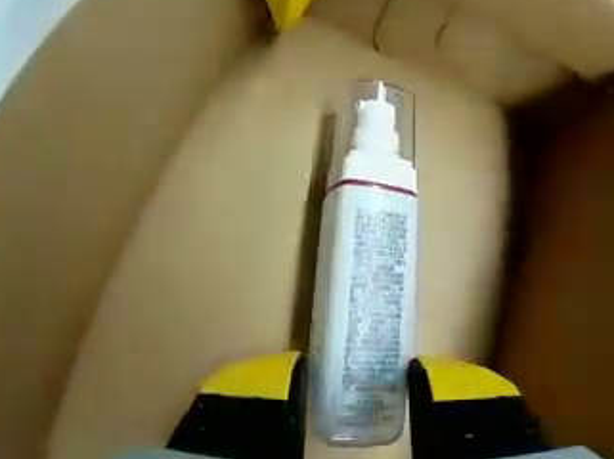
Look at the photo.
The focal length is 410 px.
Can the hand, opened 5 centimeters, get around the bottle? Return a boolean.
Answer: true
How far is the bottle from me, looking through this camera? I need it in cm.
Answer: I'd say 11.2 centimeters.
